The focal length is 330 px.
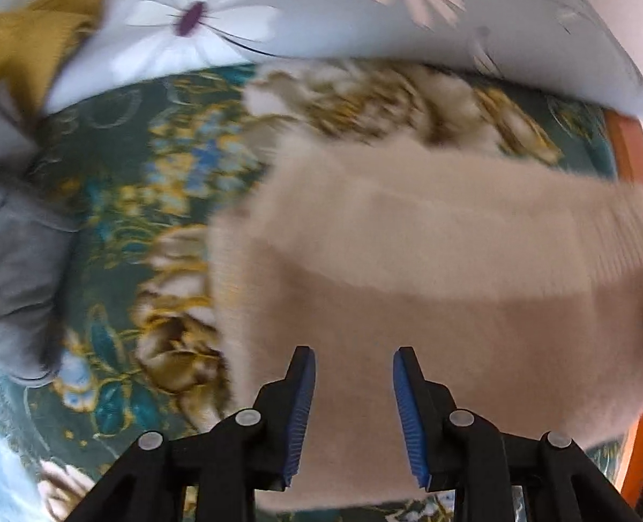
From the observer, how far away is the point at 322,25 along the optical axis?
0.233m

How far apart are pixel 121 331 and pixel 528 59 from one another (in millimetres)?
481

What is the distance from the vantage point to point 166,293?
9.90 inches

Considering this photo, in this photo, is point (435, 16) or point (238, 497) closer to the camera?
point (238, 497)

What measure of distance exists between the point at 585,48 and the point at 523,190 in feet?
0.945

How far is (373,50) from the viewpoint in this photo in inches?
10.19

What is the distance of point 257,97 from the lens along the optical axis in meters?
0.270

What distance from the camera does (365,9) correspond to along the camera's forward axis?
0.750ft

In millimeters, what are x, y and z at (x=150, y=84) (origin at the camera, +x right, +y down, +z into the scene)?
(-172, -172, 259)

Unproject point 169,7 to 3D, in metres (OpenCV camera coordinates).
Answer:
(-0.150, -0.236, 0.216)

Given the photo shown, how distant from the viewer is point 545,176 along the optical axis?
0.634ft

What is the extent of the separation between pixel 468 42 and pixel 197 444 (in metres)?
0.355

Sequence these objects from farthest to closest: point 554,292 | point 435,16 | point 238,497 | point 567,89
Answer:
point 567,89 > point 435,16 > point 554,292 > point 238,497

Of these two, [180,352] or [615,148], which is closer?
[180,352]

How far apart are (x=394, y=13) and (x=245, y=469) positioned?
0.327 metres

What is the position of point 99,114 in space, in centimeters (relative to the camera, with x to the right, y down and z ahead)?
(-22.6, -14.6, 25.2)

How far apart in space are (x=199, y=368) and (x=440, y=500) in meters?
0.272

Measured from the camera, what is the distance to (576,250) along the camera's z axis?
0.183 metres

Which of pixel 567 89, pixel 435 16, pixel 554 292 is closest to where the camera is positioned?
pixel 554 292

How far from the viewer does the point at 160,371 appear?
0.245m

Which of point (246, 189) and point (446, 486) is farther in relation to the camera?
point (246, 189)

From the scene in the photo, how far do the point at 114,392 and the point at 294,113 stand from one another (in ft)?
0.983

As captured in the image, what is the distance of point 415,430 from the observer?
7.5 cm
